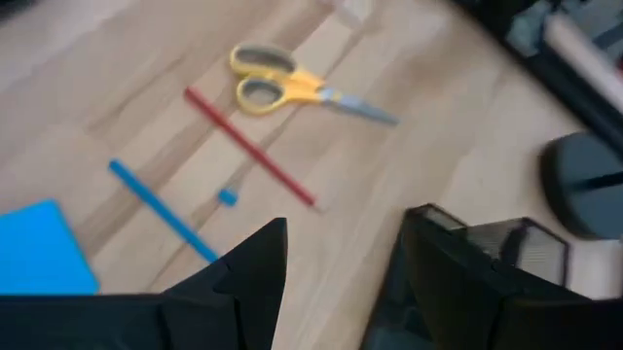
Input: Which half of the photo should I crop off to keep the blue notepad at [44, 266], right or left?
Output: Right.
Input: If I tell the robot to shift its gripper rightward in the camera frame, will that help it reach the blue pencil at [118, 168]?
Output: No.
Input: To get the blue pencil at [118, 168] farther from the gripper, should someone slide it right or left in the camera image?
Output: Left.
